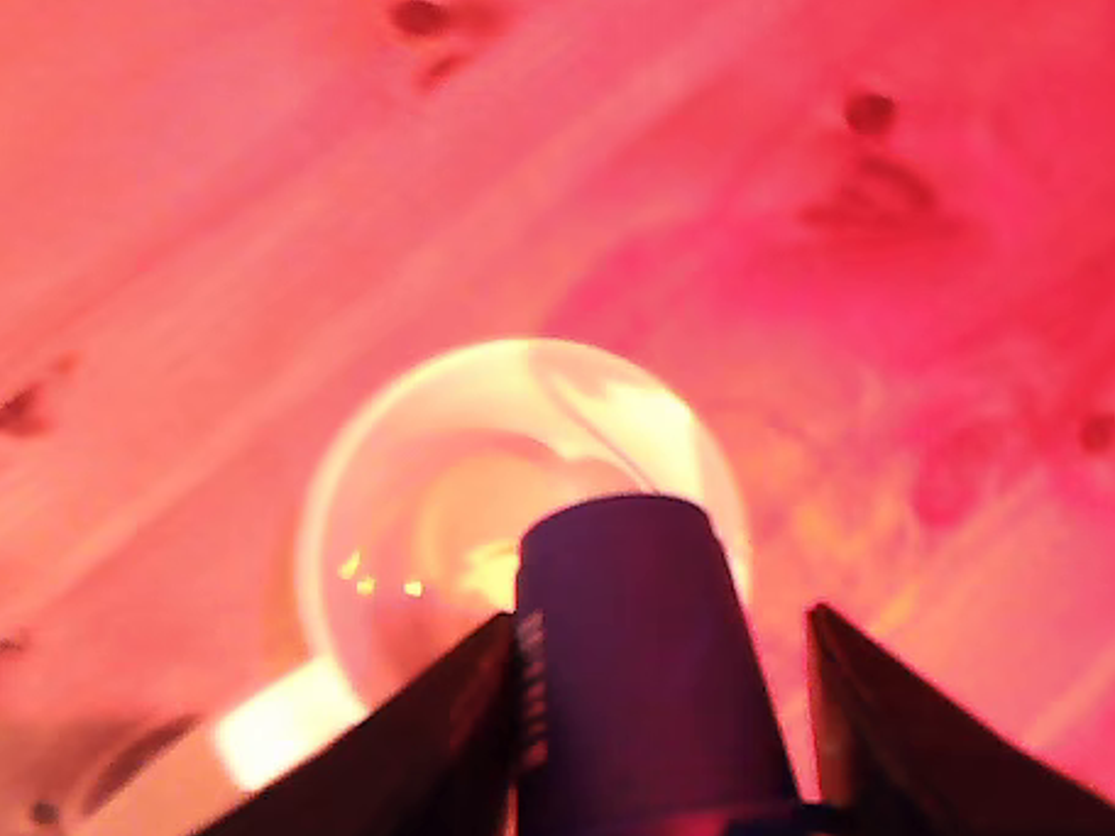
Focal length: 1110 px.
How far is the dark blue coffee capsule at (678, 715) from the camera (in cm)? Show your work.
Physical span ≈ 2.5 cm
Endpoints: (519, 740), (770, 702)
Apparent span = sqrt((770 - 519)^2 + (740 - 702)^2) = 254 px
Depth = focal length * physical span / apparent span = 1110 * 2.5 / 254 = 10.9 cm
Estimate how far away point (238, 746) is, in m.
0.208
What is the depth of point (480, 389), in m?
0.223
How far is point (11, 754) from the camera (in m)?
0.263
